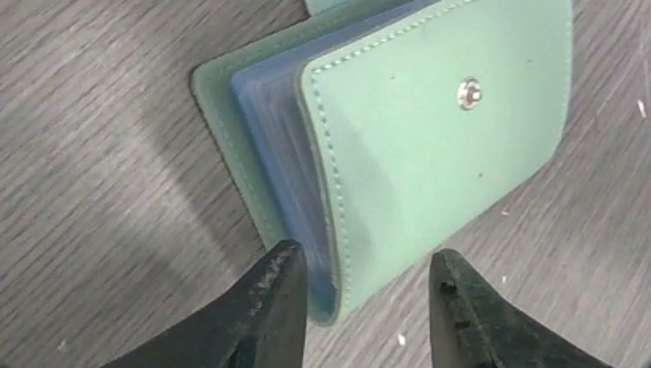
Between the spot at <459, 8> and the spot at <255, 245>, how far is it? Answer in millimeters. 82 millimeters
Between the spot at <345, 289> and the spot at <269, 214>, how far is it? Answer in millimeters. 30 millimeters
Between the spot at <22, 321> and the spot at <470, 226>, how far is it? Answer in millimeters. 139 millimeters
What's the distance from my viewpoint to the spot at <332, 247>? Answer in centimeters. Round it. 16 centimeters
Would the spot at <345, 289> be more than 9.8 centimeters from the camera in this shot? yes
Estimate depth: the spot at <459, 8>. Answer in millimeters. 170 millimeters
